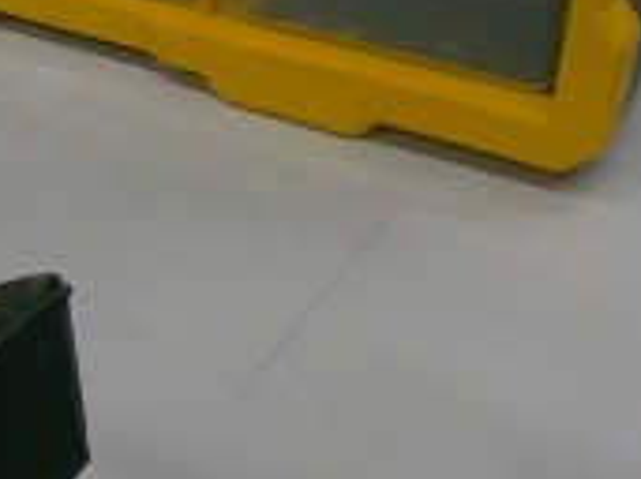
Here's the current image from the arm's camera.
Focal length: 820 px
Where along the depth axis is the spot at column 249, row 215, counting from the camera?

233mm

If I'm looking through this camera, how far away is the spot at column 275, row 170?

251mm

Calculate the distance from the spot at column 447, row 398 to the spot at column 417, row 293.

35mm

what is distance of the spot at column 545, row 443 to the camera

166mm

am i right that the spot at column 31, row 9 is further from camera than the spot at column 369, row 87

Yes

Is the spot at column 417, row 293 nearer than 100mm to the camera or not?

No

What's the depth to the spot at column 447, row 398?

177mm

